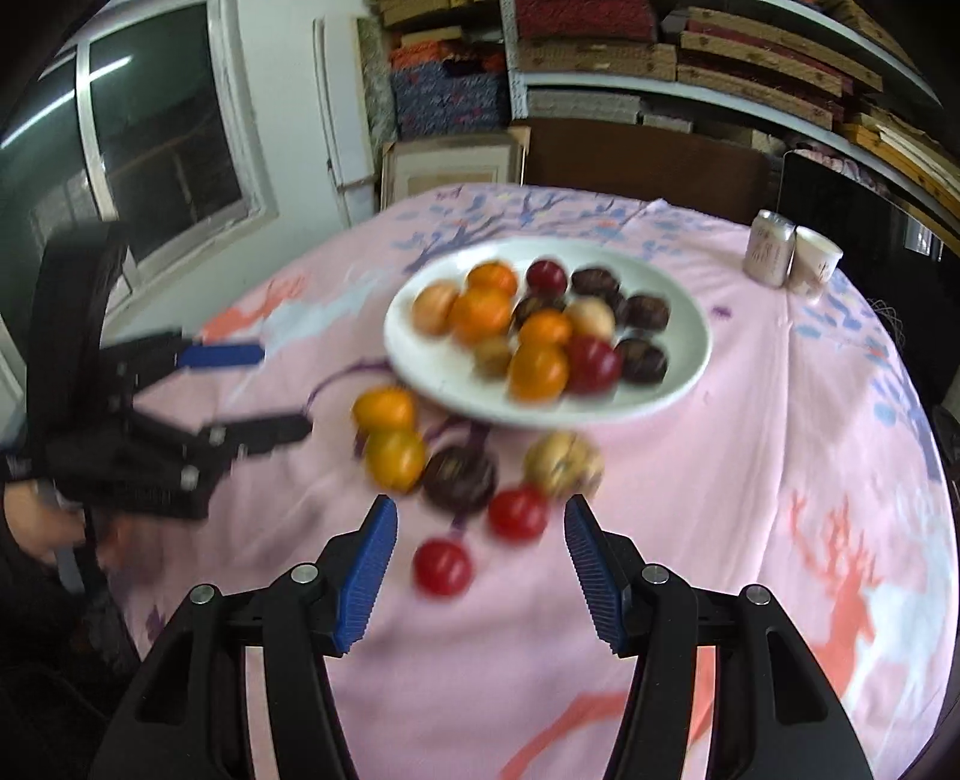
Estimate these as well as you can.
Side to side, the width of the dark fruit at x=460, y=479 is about 4.1 cm.
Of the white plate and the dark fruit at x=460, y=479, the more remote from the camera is the white plate.
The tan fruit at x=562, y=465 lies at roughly 17.5 cm from the camera.
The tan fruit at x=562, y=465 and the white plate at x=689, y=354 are 14.1 cm apart.
